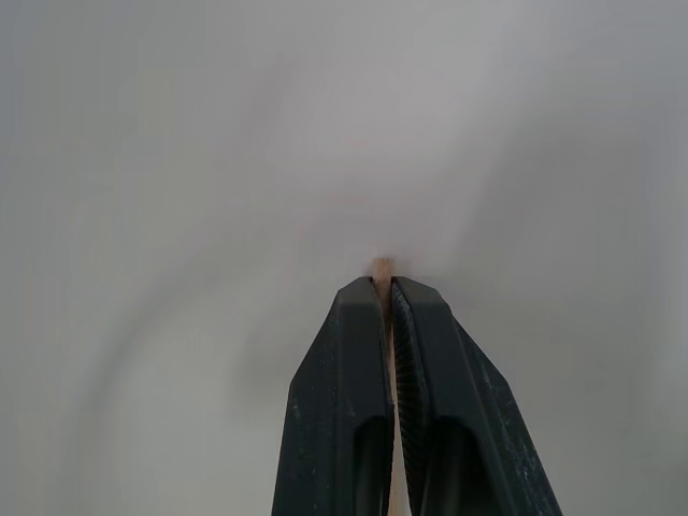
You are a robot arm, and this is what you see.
Tell me how far it is between the point at (296, 233) and the point at (106, 346). Use centimeters. The Euclidean distance from the point at (296, 233) to the point at (106, 346) measures 6.1 cm.
nearer the camera? the point at (251, 263) or the point at (341, 354) Between the point at (251, 263) and the point at (341, 354), the lens is nearest to the point at (341, 354).
Give the range difference of the point at (106, 346) relative to the point at (388, 466). Use centimeters. The front-to-back separation from the point at (388, 466) back to the point at (106, 346) is 4.8 cm.
At what distance from the camera does the point at (326, 227) appear, in centimeters? The point at (326, 227) has a depth from the camera of 10.7 cm.
what is distance of the point at (342, 321) to the camera
Use centimeters. The camera is separated from the point at (342, 321) by 7.3 cm.
Camera distance of the point at (296, 233), in centimeters? Measured from the camera, the point at (296, 233) is 10.8 cm away.
What's the straight distance from the point at (326, 227) over to the point at (341, 354), in centimeters? The real-world distance between the point at (326, 227) and the point at (341, 354) is approximately 4.6 cm.
dist the point at (388, 466) to the point at (342, 321), in centimeters? Taking depth into account, the point at (388, 466) and the point at (342, 321) are 2.4 cm apart.
